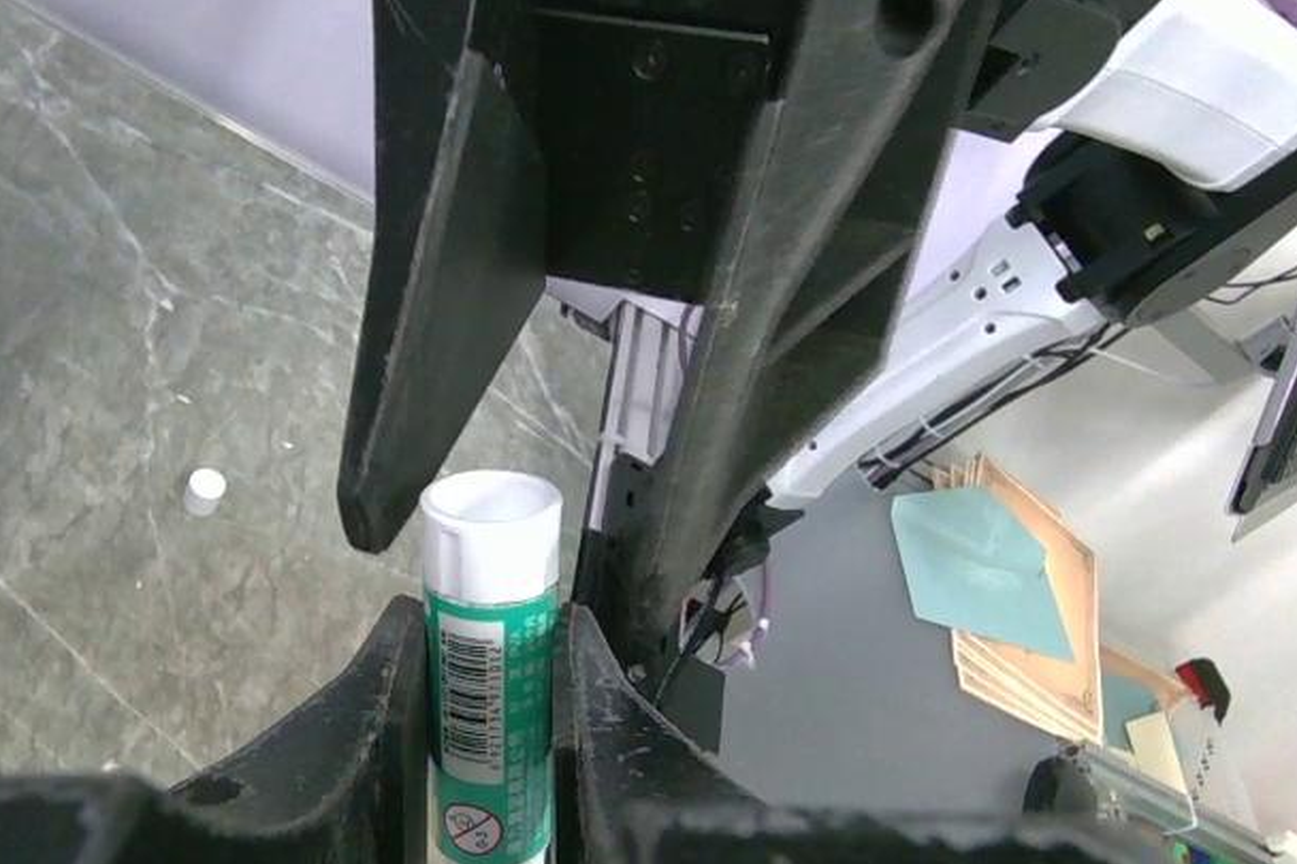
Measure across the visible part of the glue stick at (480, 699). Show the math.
Physical size ≈ 1.3 cm
Endpoints: (429, 699), (551, 699)
Size in the image = 551 - 429 = 122 px
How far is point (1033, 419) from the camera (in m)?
1.057
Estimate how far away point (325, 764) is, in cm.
8.2
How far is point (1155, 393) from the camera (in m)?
1.033
